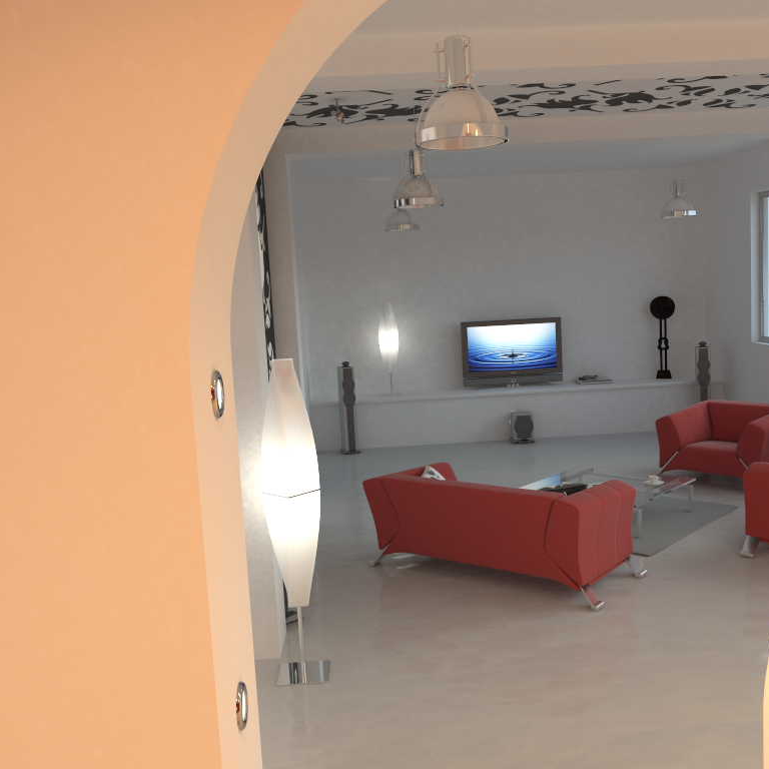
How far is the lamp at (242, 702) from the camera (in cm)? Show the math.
Opposite edges: (241, 681), (241, 730)
Real size: about 10.9 cm
Size in the image = 730 - 681 = 49 px
Focal length: about 890 px
Distance from the camera = focal length * real size / size in the image = 890 * 10.9 / 49 = 198.0 cm
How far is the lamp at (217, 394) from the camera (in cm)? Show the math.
Opposite edges: (217, 370), (217, 418)
Real size: about 10.2 cm
Size in the image = 418 - 370 = 48 px
Distance from the camera = focal length * real size / size in the image = 890 * 10.2 / 48 = 189.1 cm
